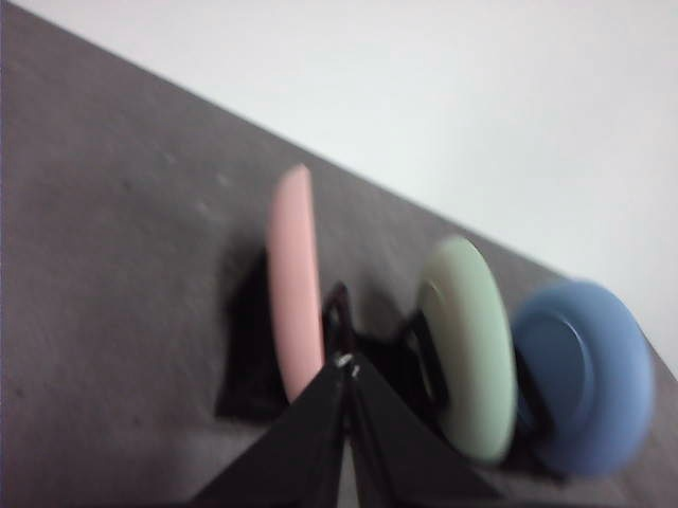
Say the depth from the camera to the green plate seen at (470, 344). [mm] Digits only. 350
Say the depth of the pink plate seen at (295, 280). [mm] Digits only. 278
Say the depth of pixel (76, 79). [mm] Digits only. 568
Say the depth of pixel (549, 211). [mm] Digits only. 919
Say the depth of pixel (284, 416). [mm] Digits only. 90
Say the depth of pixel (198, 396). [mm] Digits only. 363
